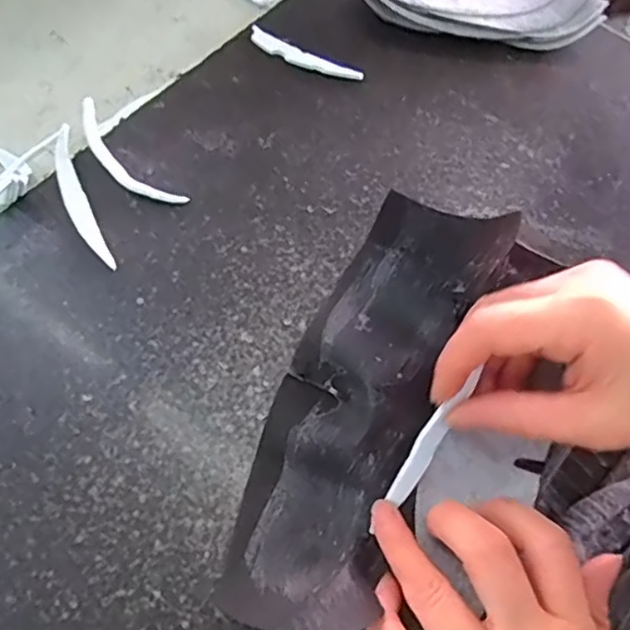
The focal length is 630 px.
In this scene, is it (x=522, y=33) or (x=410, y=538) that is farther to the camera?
(x=522, y=33)

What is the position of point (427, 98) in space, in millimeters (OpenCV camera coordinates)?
(69, -132, 384)

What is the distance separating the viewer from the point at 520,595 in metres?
0.222

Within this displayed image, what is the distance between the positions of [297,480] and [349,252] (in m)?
0.123

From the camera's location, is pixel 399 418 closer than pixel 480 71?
Yes

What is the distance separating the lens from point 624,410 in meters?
0.230

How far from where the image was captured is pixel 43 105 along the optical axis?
1.328 feet

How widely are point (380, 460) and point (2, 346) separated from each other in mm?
188

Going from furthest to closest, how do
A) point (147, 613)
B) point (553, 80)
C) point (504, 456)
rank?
point (553, 80)
point (504, 456)
point (147, 613)

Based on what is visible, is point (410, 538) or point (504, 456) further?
point (504, 456)

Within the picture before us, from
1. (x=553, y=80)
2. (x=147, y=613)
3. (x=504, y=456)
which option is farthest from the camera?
(x=553, y=80)

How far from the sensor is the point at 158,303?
0.318 m

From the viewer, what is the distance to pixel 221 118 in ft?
1.205

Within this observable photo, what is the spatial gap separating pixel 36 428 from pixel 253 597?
0.125 m

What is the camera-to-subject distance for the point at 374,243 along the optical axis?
29.4cm

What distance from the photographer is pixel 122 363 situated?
0.993 feet

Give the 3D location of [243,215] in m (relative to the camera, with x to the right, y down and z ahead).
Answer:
(-0.039, -0.054, 0.343)

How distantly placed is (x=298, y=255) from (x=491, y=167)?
12.7 centimetres

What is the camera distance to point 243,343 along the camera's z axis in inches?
12.24

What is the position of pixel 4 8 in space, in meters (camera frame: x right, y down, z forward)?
(-0.216, -0.214, 0.437)

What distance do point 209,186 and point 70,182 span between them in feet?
0.245

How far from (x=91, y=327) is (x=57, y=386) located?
0.033 m

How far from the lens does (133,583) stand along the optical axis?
0.862 ft
